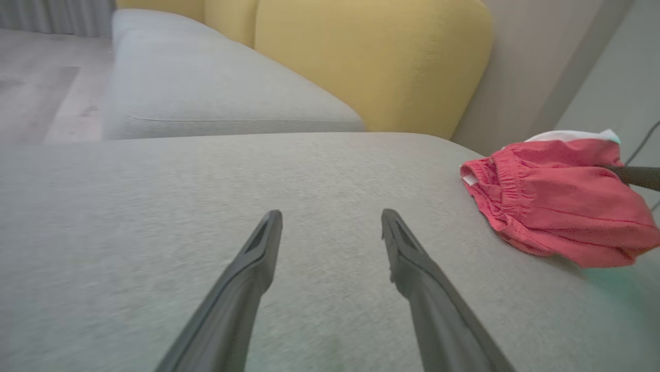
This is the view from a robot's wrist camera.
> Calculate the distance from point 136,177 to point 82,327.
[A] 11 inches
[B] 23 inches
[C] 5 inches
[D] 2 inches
C
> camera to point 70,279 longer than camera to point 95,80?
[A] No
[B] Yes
A
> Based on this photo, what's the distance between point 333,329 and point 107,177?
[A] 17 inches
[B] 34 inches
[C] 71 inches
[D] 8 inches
D
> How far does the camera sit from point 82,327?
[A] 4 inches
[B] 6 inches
A
